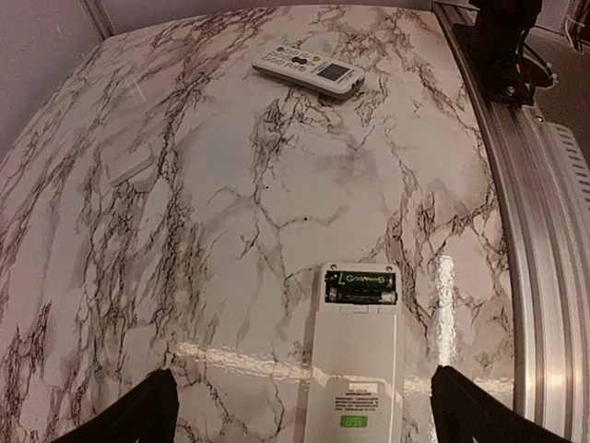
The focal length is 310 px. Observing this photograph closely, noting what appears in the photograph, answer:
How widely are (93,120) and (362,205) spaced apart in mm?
379

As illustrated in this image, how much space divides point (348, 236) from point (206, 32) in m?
0.44

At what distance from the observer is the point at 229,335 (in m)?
0.20

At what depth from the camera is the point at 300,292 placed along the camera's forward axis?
208mm

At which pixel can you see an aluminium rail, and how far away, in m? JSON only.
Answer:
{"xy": [525, 231], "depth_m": 0.209}

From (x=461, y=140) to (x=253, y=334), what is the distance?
24.8 cm

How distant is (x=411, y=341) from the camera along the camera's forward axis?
0.18m

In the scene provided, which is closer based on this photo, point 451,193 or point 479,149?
point 451,193

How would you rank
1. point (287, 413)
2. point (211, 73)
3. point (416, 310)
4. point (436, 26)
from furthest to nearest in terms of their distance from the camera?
1. point (436, 26)
2. point (211, 73)
3. point (416, 310)
4. point (287, 413)

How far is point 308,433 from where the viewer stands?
0.493 ft

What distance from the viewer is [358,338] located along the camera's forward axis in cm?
17.6

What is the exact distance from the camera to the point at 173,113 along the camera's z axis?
32.5cm

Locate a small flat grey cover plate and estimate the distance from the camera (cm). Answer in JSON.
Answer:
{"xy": [129, 164], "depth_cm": 28.6}

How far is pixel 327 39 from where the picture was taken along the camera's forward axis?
0.38 metres

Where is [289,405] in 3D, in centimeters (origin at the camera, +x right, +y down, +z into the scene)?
(-0.7, 10.9, 17.1)

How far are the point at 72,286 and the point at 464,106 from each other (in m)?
0.43

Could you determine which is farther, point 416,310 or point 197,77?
point 197,77

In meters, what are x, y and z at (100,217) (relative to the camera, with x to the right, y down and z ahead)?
(-0.196, -0.011, 0.261)

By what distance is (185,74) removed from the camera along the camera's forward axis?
1.212 ft
